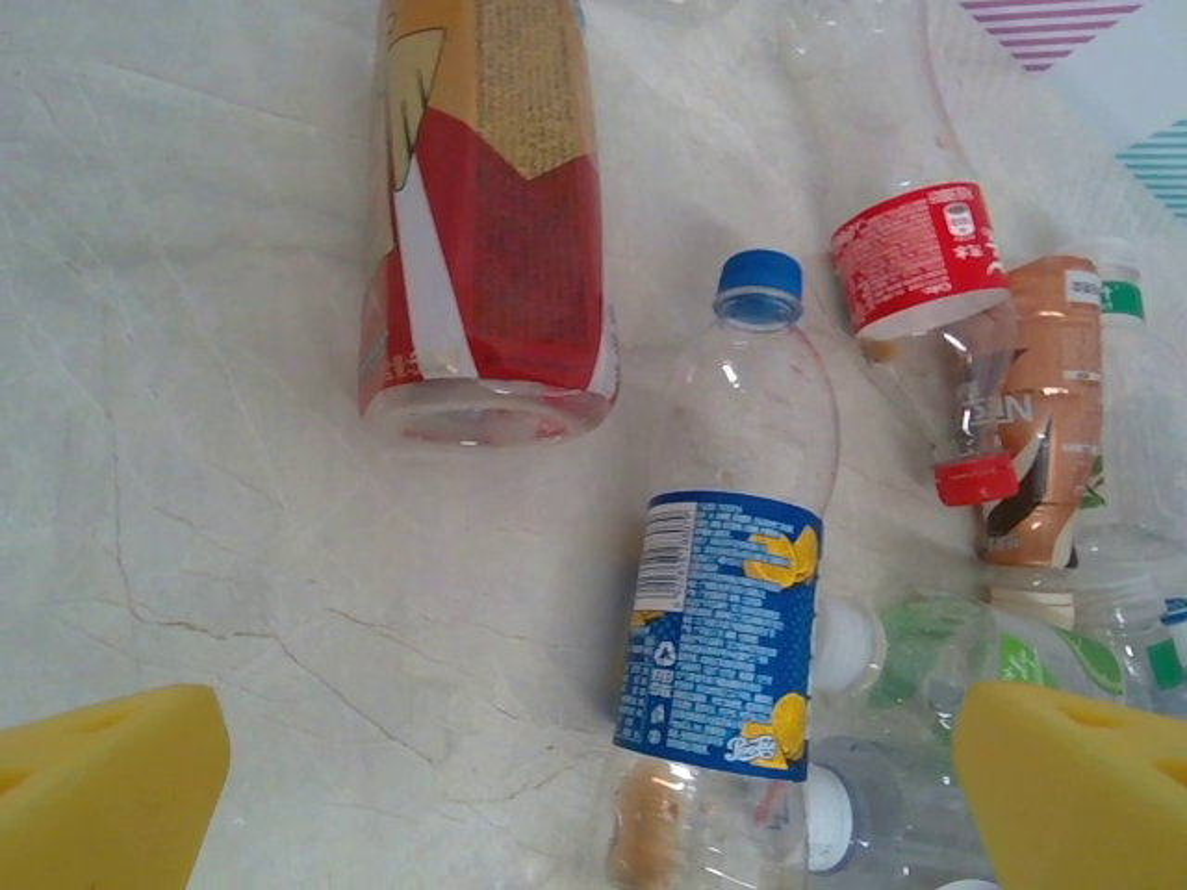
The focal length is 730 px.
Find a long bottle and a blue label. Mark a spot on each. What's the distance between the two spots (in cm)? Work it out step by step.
Long bottle: pixel (707, 770), depth ≈ 20.8 cm
Blue label: pixel (718, 657), depth ≈ 20.1 cm
Difference in the image plane ≈ 3.5 cm
Depth difference = 20.8 − 20.1 = 0.7 cm
Distance = √(difference in the image plane² + depth difference²) = √(3.5² + 0.7²) = 3.6 cm
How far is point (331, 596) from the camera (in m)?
0.211
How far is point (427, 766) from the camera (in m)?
0.213
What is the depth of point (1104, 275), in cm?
36.7
